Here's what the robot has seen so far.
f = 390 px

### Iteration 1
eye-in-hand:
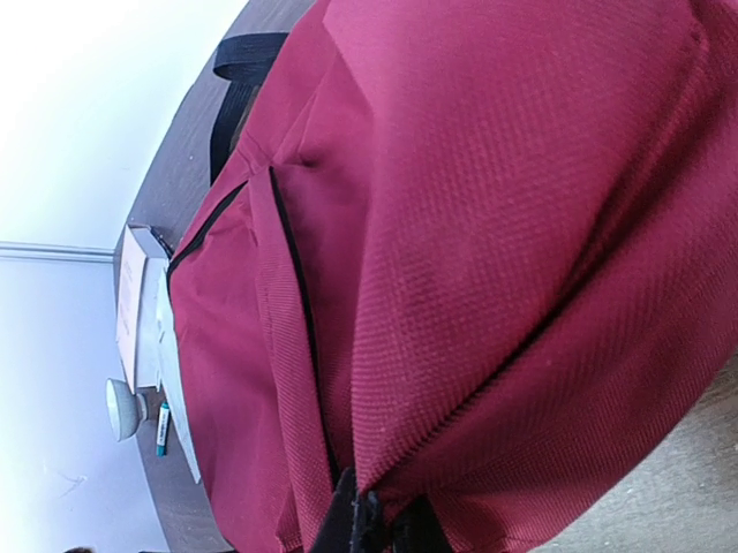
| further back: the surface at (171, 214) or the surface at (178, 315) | surface at (171, 214) |
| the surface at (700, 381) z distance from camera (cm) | 9.7 |
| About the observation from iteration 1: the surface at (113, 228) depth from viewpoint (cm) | 74.2 |

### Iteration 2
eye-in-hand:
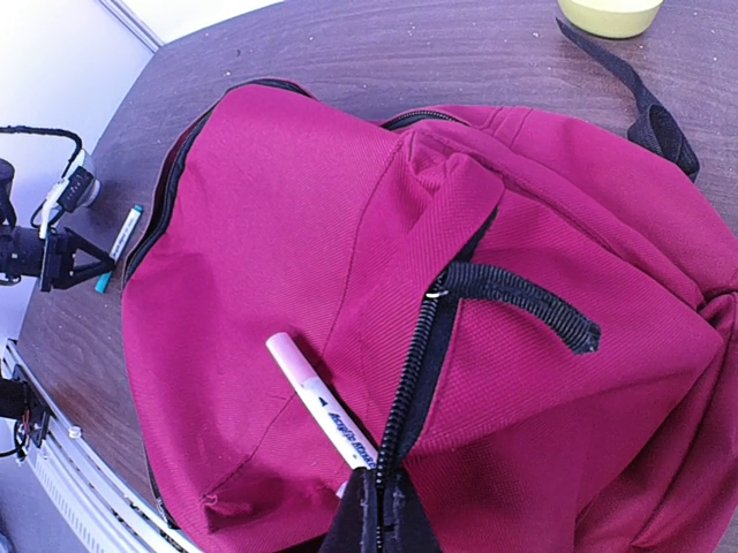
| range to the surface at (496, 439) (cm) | 10.6 |
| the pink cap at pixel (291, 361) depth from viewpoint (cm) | 18.0 |
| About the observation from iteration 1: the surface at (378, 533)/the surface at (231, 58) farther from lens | surface at (231, 58) |
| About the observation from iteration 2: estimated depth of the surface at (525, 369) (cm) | 9.7 |

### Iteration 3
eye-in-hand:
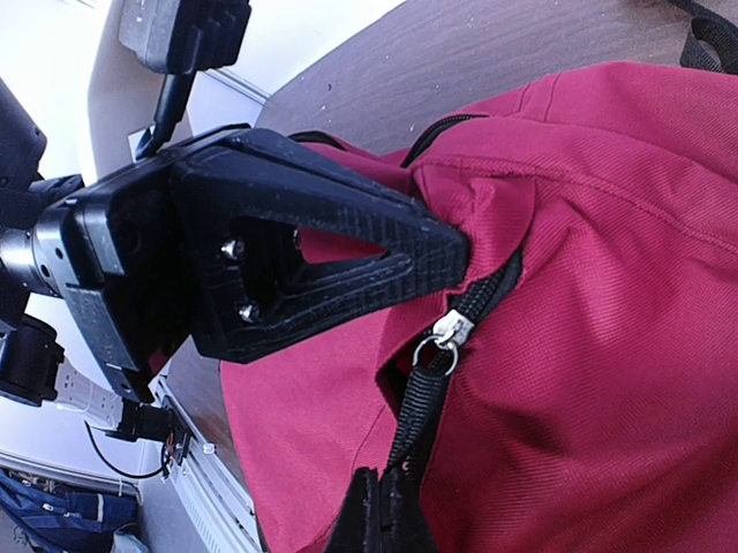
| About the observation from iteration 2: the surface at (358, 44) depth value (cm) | 39.6 |
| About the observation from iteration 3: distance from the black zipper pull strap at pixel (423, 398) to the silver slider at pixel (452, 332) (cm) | 1.9 |
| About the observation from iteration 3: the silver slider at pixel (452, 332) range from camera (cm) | 10.2 |
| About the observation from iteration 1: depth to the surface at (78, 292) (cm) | 73.4 |
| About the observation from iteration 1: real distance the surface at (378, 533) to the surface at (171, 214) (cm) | 53.2 |
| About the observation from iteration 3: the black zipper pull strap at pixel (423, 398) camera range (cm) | 10.0 |
